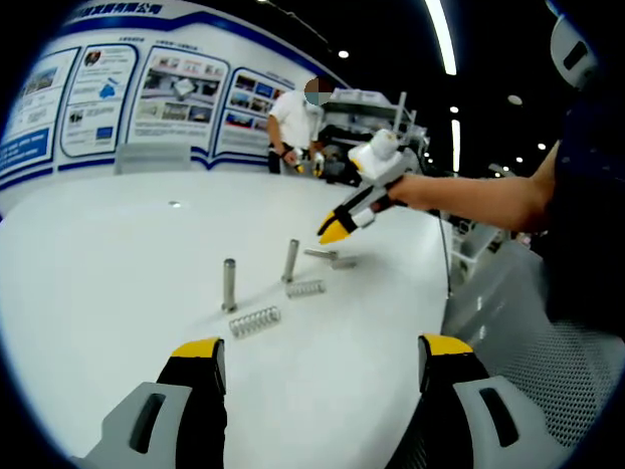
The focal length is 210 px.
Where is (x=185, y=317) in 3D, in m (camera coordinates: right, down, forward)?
(-0.129, 0.083, 0.176)

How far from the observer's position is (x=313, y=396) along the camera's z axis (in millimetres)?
136

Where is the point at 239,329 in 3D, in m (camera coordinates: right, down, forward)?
(-0.070, 0.090, 0.179)

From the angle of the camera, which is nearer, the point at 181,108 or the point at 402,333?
the point at 402,333

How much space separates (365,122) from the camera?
2375 mm

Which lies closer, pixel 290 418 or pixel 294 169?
pixel 290 418

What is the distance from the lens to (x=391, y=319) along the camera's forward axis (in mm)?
254

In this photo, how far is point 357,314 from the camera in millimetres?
251

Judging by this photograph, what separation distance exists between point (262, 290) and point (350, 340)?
0.12 metres

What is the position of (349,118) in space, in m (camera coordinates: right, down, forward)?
(0.474, -1.542, 2.483)

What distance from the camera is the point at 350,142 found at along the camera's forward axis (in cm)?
225.3

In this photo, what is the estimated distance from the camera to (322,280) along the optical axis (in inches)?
11.41

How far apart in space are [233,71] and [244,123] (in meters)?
0.68

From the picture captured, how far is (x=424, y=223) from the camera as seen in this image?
107.7cm

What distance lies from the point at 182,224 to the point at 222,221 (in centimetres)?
9.1

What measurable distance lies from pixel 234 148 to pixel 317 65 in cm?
184.3

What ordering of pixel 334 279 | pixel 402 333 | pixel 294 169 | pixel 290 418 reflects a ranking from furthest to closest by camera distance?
pixel 294 169 > pixel 334 279 > pixel 402 333 > pixel 290 418

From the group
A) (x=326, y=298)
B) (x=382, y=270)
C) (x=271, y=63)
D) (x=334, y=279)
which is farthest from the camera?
(x=271, y=63)

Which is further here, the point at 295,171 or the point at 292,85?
the point at 292,85

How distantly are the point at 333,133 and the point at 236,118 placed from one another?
115.6cm

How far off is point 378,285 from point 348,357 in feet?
0.56

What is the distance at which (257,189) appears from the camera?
2.676 feet

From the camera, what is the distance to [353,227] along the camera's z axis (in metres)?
0.33
